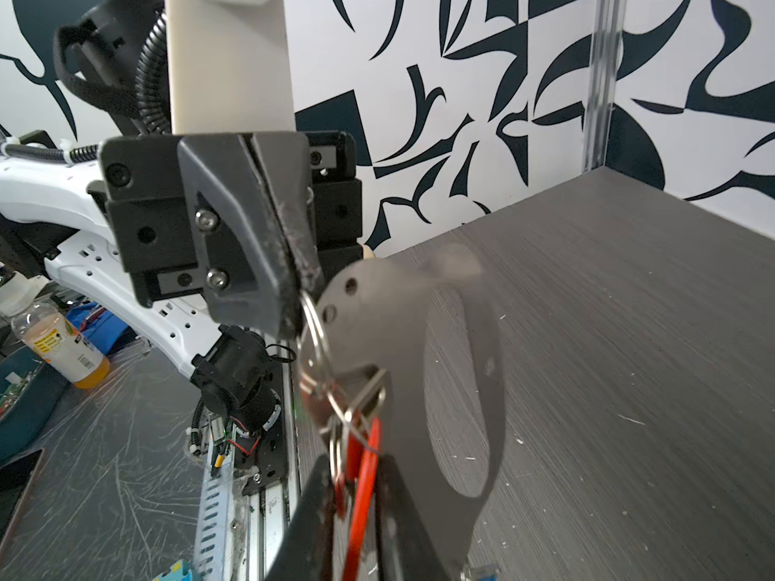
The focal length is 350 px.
The distance separating the red key located at 363,475 from the fingertips is 1.3 cm.
